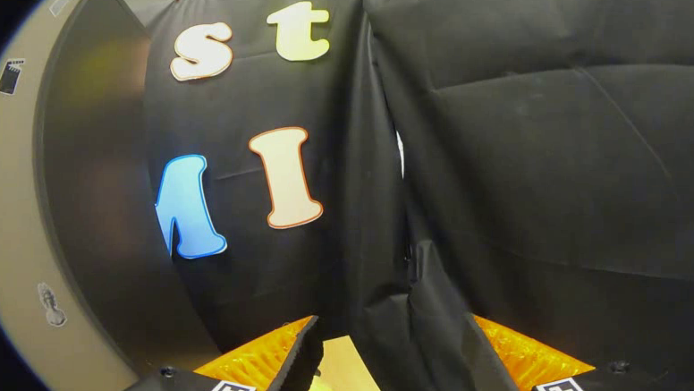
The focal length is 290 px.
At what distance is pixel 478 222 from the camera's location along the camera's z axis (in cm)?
57.2

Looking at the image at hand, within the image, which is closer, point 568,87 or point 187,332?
point 568,87

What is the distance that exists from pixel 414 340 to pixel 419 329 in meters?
0.07

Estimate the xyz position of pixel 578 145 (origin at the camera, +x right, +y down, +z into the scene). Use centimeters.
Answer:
(36.1, -9.5, 33.7)

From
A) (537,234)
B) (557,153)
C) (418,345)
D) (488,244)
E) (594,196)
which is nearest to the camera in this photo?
(594,196)

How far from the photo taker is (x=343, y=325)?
0.86 meters

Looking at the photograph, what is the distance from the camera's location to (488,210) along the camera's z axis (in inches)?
21.07

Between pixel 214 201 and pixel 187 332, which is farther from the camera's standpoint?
pixel 214 201

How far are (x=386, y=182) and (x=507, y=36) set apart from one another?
53.5 cm

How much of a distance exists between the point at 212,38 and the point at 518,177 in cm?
92.2

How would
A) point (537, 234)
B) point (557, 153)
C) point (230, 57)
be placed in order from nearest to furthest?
point (557, 153), point (537, 234), point (230, 57)

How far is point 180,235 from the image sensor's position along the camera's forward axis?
675 millimetres

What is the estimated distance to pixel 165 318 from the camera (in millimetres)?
431

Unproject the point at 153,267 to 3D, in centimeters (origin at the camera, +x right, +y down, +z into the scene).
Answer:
(-37.6, 14.9, 43.6)

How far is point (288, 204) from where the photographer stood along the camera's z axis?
0.79 m

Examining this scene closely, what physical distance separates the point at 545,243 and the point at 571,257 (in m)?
0.06

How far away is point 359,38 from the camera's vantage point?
821 millimetres

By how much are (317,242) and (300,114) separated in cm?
42.2

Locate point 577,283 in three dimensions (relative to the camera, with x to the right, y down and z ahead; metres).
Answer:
(0.395, 0.177, 0.357)

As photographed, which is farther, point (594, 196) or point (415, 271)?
point (415, 271)

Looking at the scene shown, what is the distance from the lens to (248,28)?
714mm

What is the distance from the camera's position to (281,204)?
2.580 feet

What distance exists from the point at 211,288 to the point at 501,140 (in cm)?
84.4
